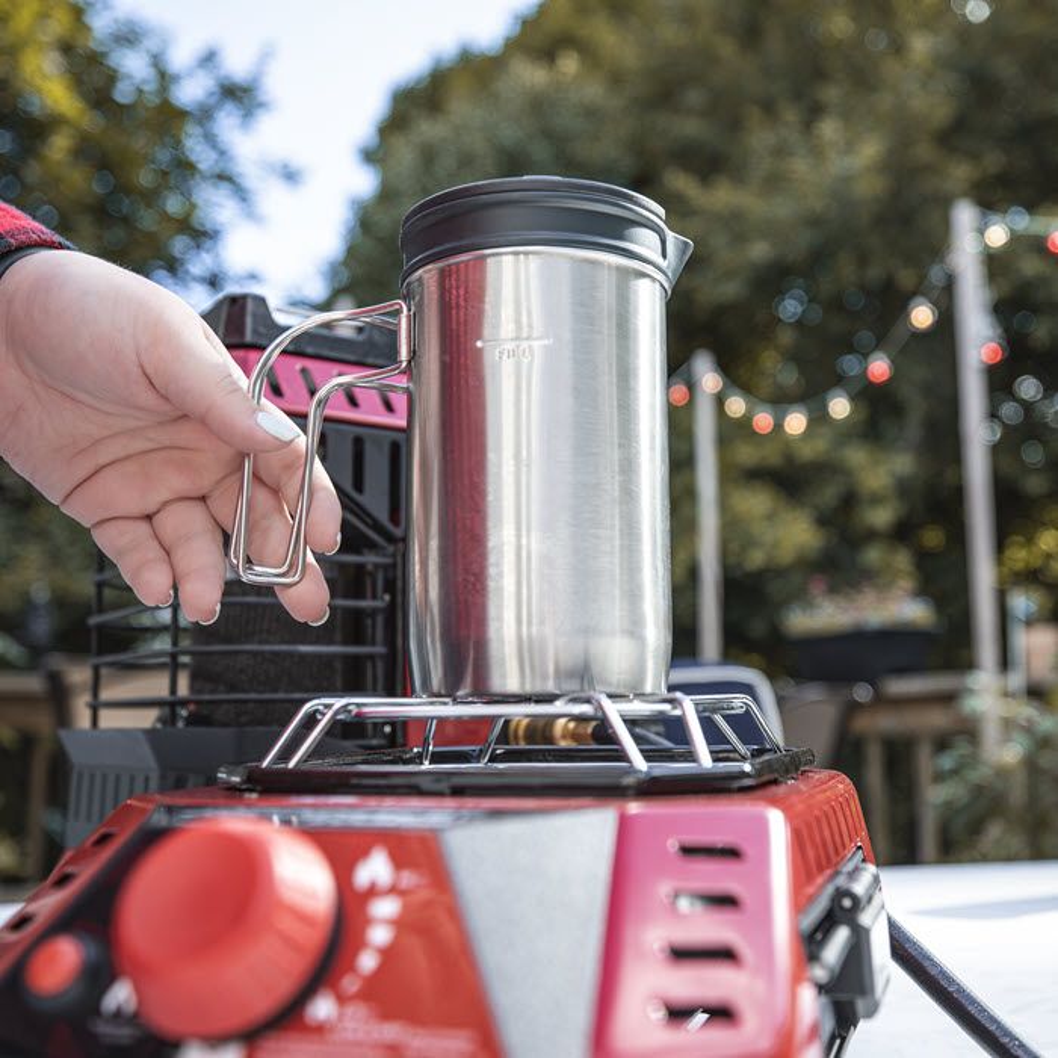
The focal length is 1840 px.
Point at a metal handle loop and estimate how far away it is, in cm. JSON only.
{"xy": [313, 431], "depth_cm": 68.9}
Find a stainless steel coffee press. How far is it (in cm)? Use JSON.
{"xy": [522, 440], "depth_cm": 62.0}
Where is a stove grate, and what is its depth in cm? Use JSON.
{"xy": [534, 765], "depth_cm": 65.8}
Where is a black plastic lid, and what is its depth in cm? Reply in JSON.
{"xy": [540, 222], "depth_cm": 62.6}
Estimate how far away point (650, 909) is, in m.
0.498
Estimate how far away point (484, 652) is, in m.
0.623
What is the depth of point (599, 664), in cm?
62.1
